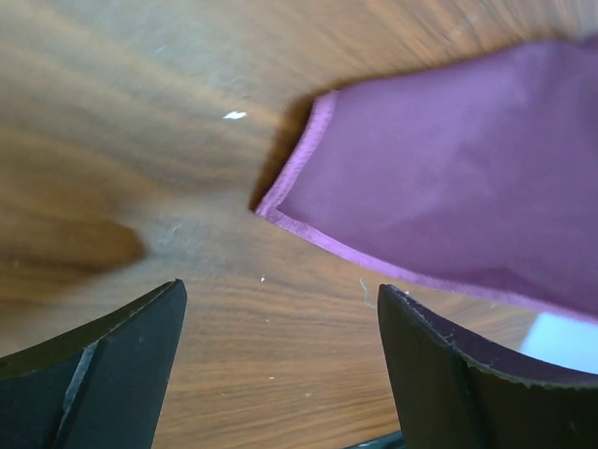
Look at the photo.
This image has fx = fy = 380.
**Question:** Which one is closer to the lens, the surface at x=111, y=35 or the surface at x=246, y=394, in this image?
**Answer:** The surface at x=111, y=35

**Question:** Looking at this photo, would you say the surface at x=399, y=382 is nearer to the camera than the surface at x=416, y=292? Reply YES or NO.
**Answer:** YES

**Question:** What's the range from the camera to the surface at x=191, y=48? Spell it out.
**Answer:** Fourteen centimetres

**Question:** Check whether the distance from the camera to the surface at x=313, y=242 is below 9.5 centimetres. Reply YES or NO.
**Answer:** NO

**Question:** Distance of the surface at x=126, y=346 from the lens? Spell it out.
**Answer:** Ten centimetres

